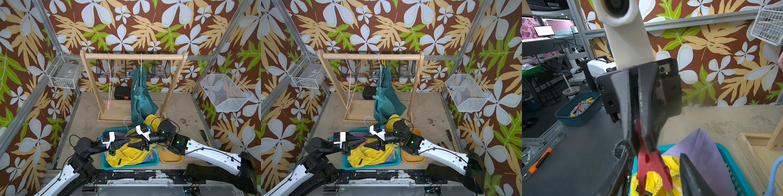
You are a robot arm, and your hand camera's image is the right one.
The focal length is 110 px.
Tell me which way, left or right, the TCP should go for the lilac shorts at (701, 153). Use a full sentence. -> In the photo, the lilac shorts at (701, 153) is found to the right of the gripper.
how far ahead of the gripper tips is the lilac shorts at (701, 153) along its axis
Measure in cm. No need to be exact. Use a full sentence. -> The gripper's remaining advance to be level with the lilac shorts at (701, 153) is 13 cm.
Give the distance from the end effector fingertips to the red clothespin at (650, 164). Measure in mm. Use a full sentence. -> Right now, the red clothespin at (650, 164) is 16 mm from the gripper tips.
